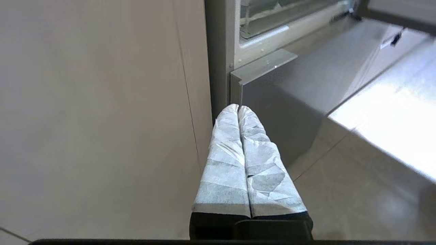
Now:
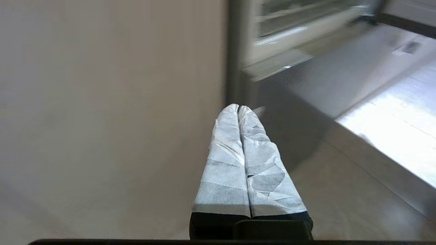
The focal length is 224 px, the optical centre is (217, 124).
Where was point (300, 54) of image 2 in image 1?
[287, 53]
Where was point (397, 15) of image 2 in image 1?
[381, 10]
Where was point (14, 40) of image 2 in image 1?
out of view
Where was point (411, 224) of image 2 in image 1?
[407, 214]
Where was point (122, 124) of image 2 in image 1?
[109, 135]
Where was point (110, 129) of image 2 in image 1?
[97, 140]
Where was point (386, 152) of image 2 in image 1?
[380, 144]
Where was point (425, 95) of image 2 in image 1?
[414, 86]
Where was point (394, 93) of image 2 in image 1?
[385, 86]
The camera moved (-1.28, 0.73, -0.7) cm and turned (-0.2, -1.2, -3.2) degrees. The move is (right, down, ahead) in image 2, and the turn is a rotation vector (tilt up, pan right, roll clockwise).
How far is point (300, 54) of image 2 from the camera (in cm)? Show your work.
Same point in image 1: (287, 53)
Lens distortion: small
With the camera's turn undone = (287, 53) rotated by (0.2, 1.2, 3.2) degrees = (296, 56)
Parallax in x = 296 - 300 = -4 px, too small to triangulate
Estimated depth ≈ 60.9 cm
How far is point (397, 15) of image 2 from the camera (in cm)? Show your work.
Same point in image 1: (381, 10)
Lens distortion: small
With the camera's turn undone = (381, 10) rotated by (0.2, 1.2, 3.2) degrees = (395, 17)
Parallax in x = 395 - 397 = -2 px, too small to triangulate
Estimated depth ≈ 69.0 cm
